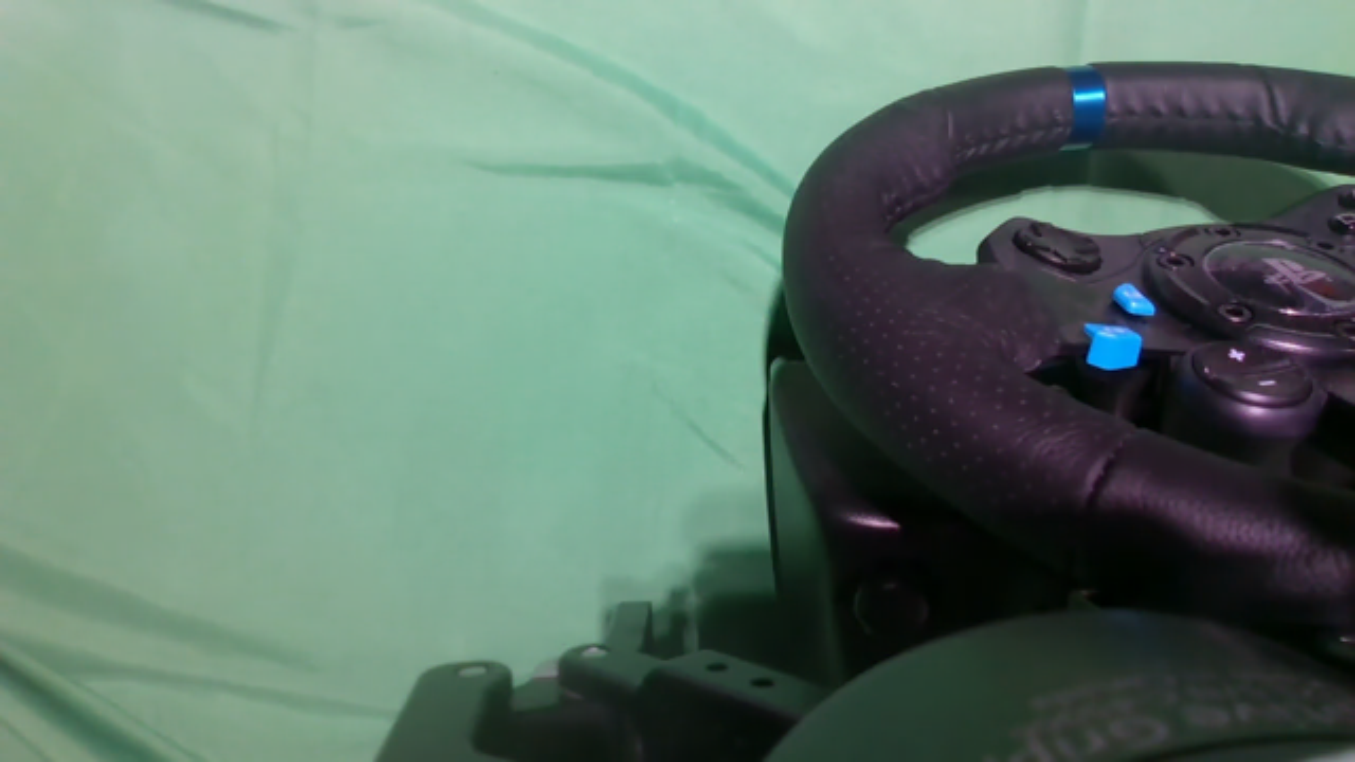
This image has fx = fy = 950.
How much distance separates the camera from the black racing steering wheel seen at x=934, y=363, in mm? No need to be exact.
around 215 millimeters

